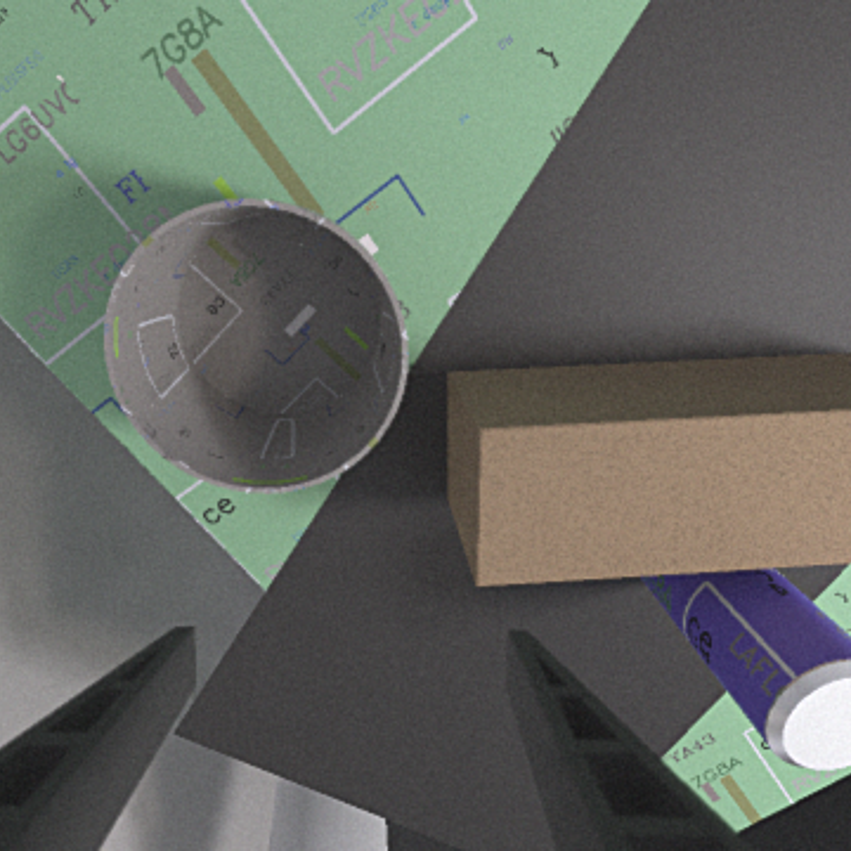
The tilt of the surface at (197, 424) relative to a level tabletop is 87 degrees.
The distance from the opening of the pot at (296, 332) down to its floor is 7.7 centimetres.
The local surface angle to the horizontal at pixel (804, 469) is 0 degrees.
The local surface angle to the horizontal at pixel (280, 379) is 0 degrees.
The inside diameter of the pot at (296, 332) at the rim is 10.6 centimetres.
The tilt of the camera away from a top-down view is 21 degrees.
